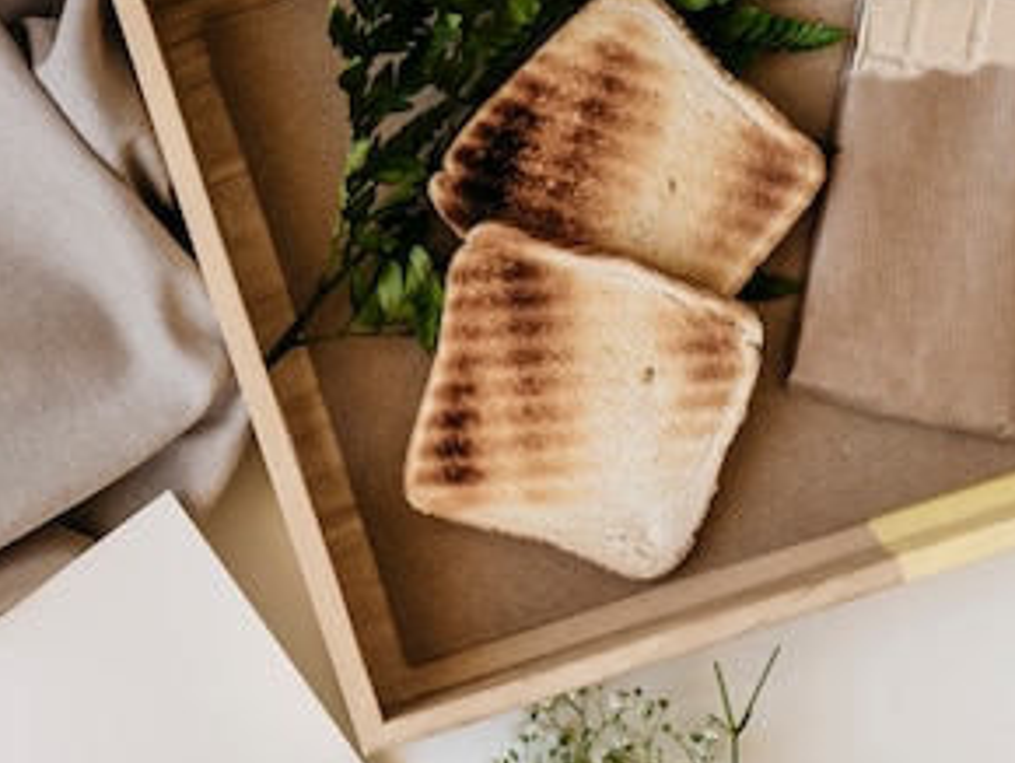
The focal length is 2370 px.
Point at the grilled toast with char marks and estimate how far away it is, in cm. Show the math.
Pixel: (579, 400)
Opposite edges: (435, 348), (722, 456)
Span in pixels = √((722 − 435)² + (456 − 348)²) = 307 px
True span ≈ 9.1 cm
Distance = focal length × true span / span in pixels = 2370 × 9.1 / 307 = 70.3 cm
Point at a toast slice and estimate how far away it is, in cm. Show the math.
Pixel: (635, 148)
Opposite edges: (467, 120), (820, 183)
Span in pixels = √((820 − 467)² + (183 − 120)²) = 359 px
True span ≈ 10.7 cm
Distance = focal length × true span / span in pixels = 2370 × 10.7 / 359 = 70.6 cm
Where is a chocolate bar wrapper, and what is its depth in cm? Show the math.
Pixel: (943, 243)
Opposite edges: (890, 414), (999, 64)
Span in pixels = √((999 − 890)² + (414 − 64)²) = 367 px
True span ≈ 11.0 cm
Distance = focal length × true span / span in pixels = 2370 × 11.0 / 367 = 71.0 cm
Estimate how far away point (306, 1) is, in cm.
72.5
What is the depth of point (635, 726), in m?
0.76
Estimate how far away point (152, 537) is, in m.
0.73
